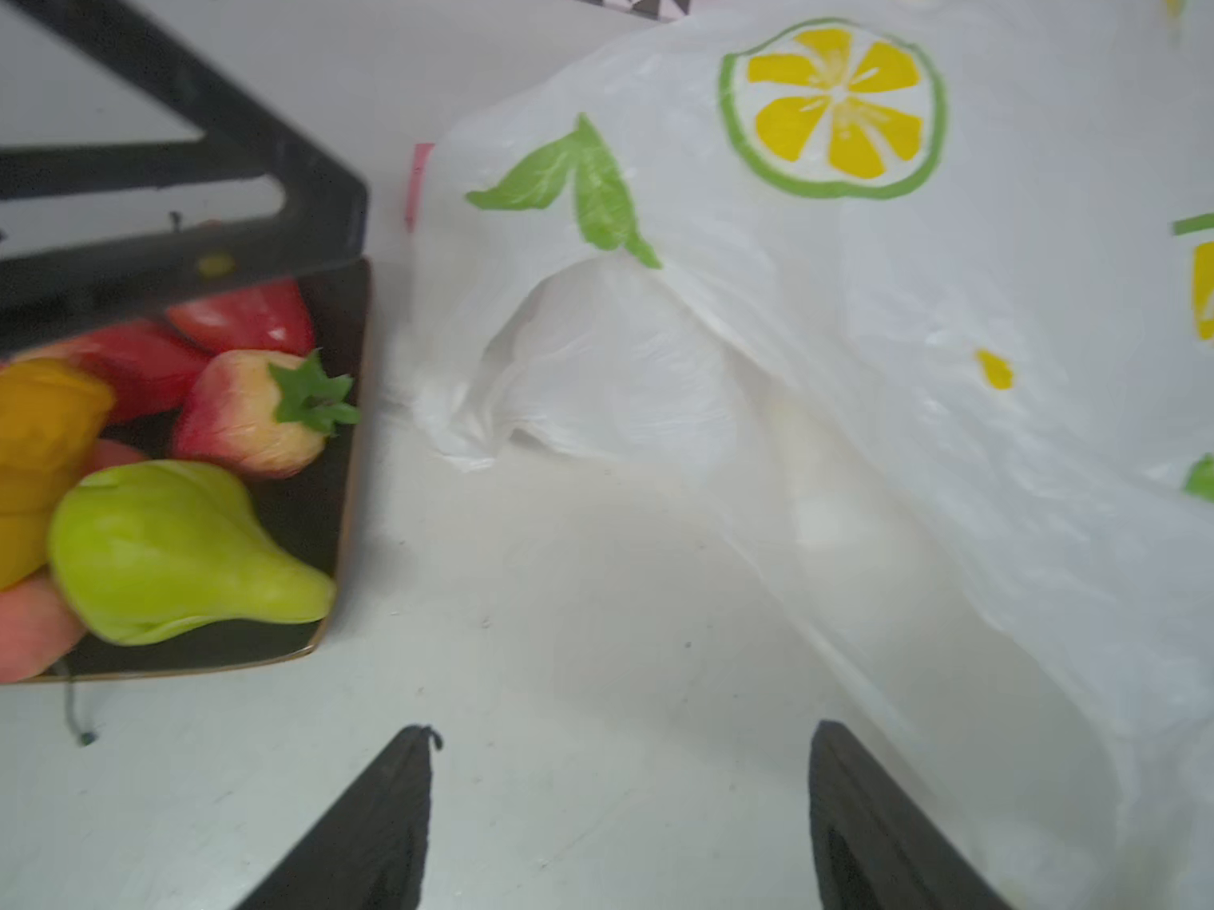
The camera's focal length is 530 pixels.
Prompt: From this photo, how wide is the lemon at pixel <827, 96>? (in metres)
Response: It measures about 0.064 metres.

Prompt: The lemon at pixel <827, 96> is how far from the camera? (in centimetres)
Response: Estimated at 15.8 centimetres.

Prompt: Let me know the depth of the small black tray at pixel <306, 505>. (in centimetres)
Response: The depth is 25.1 centimetres.

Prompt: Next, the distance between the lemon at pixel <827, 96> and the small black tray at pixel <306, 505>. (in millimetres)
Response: About 255 millimetres, straight-line.

